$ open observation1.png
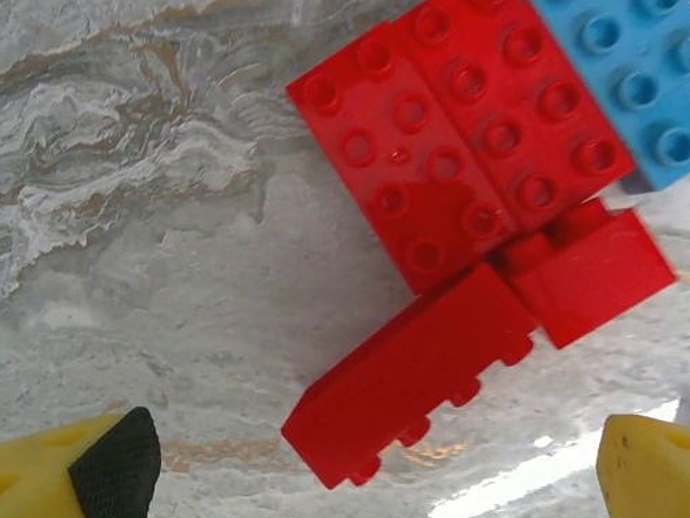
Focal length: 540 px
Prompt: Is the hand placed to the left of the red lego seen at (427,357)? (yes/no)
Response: yes

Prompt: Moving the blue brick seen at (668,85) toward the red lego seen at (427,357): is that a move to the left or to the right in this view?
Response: left

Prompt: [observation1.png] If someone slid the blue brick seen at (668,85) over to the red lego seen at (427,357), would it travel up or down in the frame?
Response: down

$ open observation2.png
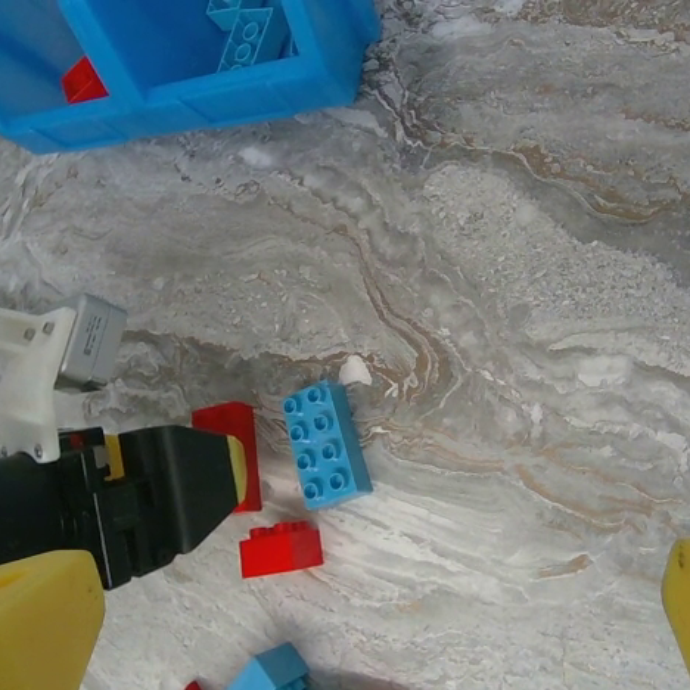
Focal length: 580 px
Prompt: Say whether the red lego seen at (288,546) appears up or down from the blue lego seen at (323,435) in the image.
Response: down

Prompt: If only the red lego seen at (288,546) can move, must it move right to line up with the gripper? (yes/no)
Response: yes

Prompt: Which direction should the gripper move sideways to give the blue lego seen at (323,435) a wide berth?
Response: right

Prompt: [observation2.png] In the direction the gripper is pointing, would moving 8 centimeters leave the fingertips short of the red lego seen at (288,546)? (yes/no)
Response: yes

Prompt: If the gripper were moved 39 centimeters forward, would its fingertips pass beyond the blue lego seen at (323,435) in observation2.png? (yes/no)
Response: yes

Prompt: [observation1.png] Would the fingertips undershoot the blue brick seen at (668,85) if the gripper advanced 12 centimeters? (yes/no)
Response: no

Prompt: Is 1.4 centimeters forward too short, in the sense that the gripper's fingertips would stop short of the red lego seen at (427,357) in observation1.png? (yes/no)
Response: yes

